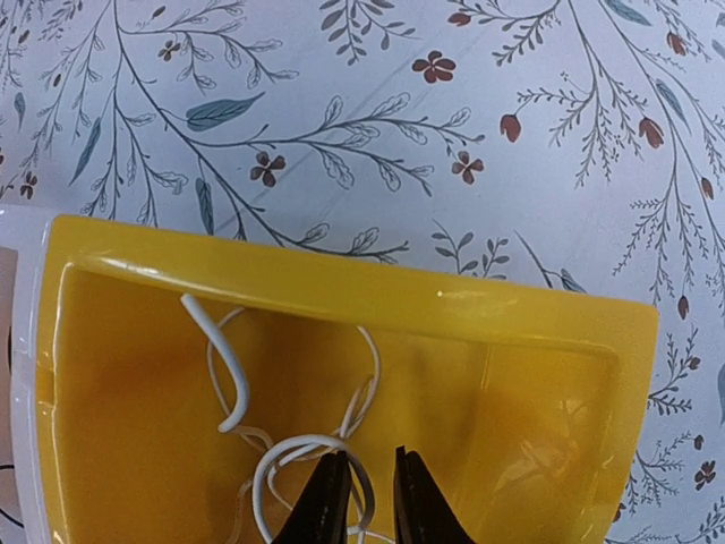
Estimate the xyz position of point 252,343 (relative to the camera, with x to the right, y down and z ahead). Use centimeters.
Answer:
(-4.0, 2.6, 13.1)

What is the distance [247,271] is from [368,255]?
80mm

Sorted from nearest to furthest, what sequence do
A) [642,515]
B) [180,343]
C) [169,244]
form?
[169,244]
[180,343]
[642,515]

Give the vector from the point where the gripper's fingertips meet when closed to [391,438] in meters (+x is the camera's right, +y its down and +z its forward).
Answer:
(0.008, 0.008, 0.036)

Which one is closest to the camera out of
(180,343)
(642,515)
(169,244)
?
(169,244)

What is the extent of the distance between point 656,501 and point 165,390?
0.687 ft

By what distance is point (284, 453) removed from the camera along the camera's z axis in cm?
12.7

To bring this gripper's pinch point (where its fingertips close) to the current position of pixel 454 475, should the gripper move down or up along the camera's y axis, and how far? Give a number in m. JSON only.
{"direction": "down", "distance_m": 0.024}

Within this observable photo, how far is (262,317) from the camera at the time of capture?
0.433ft

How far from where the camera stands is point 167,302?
8.9 cm

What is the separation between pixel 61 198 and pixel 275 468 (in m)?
0.158

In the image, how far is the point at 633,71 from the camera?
0.139 m

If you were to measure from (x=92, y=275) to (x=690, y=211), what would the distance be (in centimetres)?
21.8

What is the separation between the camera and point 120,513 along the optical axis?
69 millimetres

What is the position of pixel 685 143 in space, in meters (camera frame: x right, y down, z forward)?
(0.156, -0.061, 0.135)

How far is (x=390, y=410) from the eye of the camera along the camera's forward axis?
0.426 feet

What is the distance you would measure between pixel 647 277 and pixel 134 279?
0.573ft

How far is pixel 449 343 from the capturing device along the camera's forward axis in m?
0.130

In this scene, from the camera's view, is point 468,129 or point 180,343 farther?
point 468,129

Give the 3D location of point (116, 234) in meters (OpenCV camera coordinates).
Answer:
(-0.046, -0.006, 0.061)

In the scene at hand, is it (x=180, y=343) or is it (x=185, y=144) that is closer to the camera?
(x=180, y=343)

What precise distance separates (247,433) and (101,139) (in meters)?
0.147

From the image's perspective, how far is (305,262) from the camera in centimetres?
6.0

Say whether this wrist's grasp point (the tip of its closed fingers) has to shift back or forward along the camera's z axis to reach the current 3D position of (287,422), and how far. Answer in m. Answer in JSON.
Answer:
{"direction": "forward", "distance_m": 0.037}

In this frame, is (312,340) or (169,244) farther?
(312,340)

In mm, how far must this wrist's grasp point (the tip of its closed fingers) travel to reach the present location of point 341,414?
38

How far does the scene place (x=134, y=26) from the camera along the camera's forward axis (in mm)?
152
